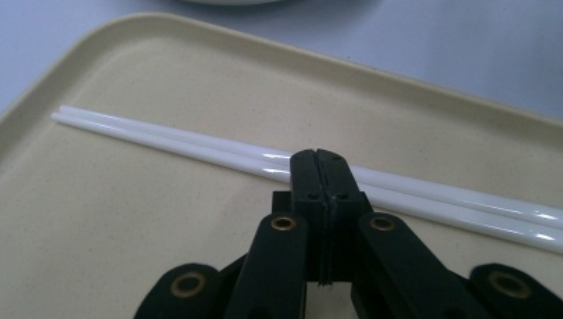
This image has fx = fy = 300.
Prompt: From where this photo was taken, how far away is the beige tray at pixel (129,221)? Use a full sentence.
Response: From the lens, the beige tray at pixel (129,221) is about 11.0 centimeters away.

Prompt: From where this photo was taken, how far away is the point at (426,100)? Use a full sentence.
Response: From the lens, the point at (426,100) is about 12.4 centimeters away.

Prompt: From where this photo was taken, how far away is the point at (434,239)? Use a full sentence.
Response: From the lens, the point at (434,239) is about 10.5 centimeters away.

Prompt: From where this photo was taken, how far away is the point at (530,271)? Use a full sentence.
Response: From the lens, the point at (530,271) is about 10.0 centimeters away.

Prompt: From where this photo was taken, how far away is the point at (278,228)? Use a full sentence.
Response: From the lens, the point at (278,228) is about 6.4 centimeters away.

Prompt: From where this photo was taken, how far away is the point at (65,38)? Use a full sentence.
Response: From the lens, the point at (65,38) is about 15.5 centimeters away.

